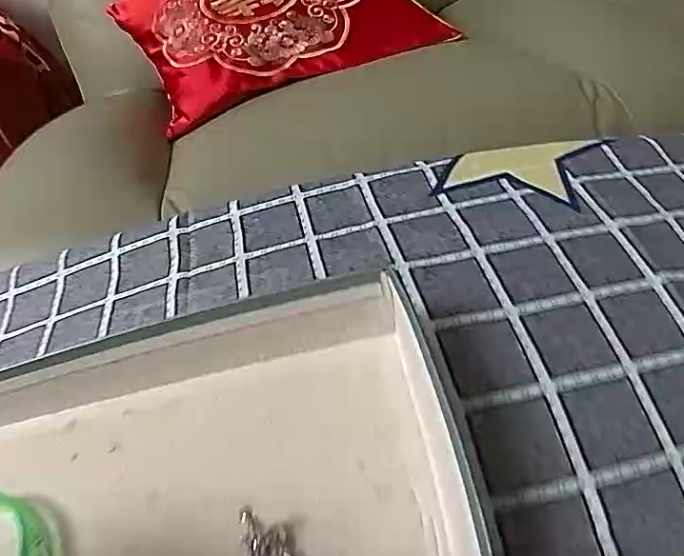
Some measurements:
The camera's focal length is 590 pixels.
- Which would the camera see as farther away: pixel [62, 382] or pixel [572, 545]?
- pixel [62, 382]
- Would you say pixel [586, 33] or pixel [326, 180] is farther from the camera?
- pixel [586, 33]
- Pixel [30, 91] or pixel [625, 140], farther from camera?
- pixel [30, 91]
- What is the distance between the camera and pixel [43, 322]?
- 12.4 inches
